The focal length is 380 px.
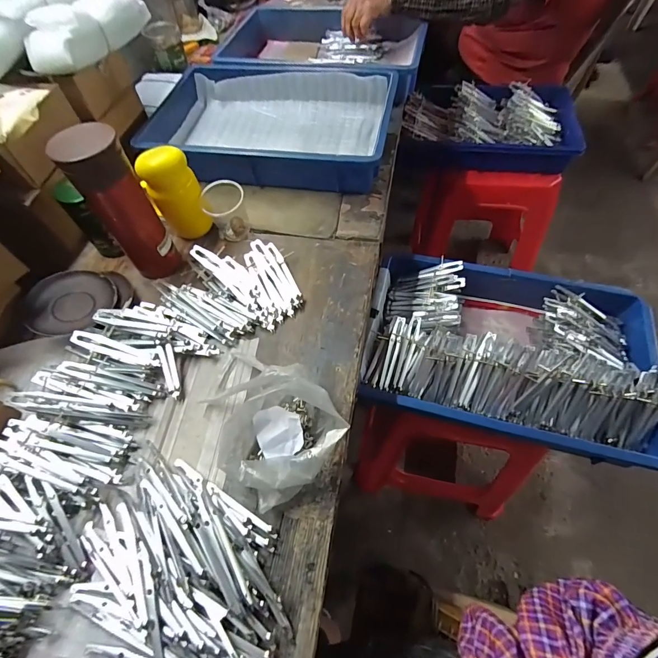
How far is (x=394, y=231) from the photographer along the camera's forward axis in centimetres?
139.0

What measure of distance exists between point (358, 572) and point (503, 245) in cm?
112.2

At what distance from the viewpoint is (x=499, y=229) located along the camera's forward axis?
1336 millimetres

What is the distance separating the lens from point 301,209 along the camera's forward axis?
644 millimetres

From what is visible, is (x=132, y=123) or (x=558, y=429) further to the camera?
(x=132, y=123)

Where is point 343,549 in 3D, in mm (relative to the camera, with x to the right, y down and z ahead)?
(35, 526, 905)

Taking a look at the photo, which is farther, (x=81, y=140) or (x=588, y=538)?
(x=588, y=538)

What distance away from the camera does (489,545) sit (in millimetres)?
889

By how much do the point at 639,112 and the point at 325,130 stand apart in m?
1.572

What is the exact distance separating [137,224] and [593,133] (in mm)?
1812

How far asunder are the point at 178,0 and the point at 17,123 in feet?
2.267

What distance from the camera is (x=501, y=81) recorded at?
105.1 centimetres

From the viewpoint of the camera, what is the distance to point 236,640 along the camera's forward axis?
339 mm

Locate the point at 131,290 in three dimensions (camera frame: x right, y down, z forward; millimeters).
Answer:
(-291, -57, 561)

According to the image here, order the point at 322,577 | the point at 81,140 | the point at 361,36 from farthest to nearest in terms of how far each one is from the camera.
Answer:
the point at 361,36, the point at 81,140, the point at 322,577

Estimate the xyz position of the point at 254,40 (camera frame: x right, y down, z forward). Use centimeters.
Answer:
(-18.1, -69.9, 91.9)

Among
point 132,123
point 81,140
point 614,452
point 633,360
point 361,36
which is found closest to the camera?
point 81,140

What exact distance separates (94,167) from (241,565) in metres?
0.451

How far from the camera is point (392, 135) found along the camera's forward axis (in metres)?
0.724

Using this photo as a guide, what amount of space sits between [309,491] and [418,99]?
96.6 centimetres

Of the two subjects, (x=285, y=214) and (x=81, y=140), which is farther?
(x=285, y=214)

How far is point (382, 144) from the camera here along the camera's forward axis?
60.2 centimetres

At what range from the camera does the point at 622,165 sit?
1450mm
